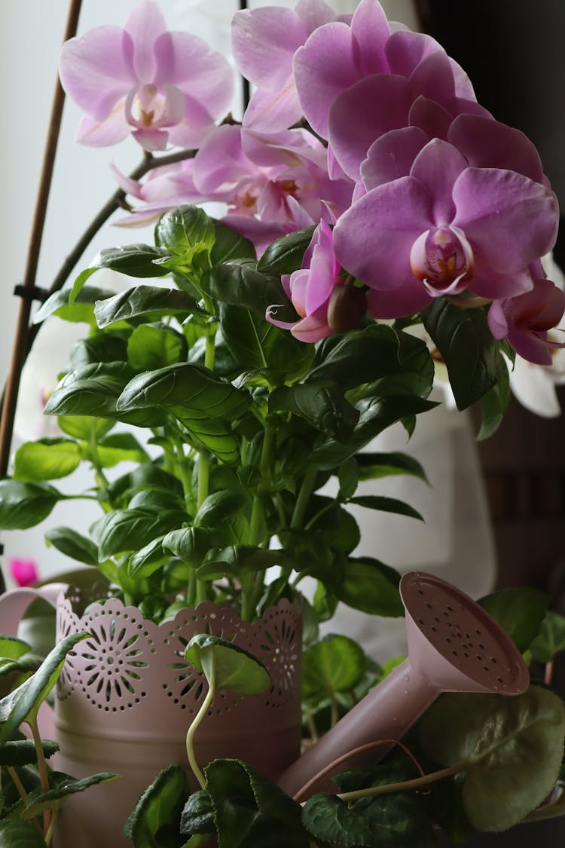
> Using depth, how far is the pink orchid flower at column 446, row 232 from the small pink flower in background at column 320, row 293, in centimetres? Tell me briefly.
Around 5.7 cm.
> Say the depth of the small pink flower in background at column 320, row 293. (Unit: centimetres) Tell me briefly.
Estimated at 55.2 cm.
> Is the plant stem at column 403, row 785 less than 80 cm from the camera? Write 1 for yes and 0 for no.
1
